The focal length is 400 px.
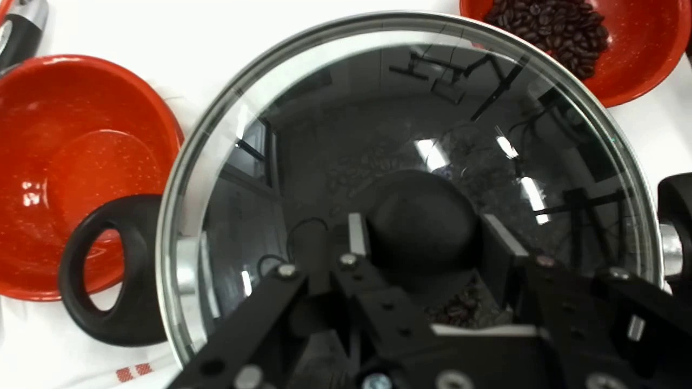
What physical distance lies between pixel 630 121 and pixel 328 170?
0.277 meters

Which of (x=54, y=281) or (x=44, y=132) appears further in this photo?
(x=44, y=132)

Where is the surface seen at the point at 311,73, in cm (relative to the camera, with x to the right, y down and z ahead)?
(-2.0, -6.9, 22.5)

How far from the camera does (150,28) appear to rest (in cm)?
35.6

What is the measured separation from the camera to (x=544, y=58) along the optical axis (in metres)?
0.220

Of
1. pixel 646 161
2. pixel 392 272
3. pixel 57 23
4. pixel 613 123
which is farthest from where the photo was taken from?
pixel 57 23

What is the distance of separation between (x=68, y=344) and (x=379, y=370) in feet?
1.065

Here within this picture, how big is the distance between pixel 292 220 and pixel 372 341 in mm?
127

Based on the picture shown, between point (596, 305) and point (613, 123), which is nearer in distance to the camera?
point (596, 305)

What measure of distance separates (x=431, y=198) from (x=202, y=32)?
29.2 cm

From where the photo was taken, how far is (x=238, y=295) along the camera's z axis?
0.669ft

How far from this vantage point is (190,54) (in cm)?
35.0

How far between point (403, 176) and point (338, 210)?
0.162ft

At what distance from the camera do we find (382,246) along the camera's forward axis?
157 mm

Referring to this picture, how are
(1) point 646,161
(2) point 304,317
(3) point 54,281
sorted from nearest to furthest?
(2) point 304,317, (3) point 54,281, (1) point 646,161

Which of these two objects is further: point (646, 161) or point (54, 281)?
point (646, 161)

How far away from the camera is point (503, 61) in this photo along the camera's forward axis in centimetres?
22.5

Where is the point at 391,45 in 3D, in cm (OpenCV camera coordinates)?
(2.6, -8.6, 22.8)

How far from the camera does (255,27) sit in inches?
13.89

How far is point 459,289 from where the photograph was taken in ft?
0.528

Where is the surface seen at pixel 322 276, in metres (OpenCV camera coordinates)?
(-0.007, 0.025, 0.123)

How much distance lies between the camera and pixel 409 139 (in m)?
0.219

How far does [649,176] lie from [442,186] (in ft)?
0.839
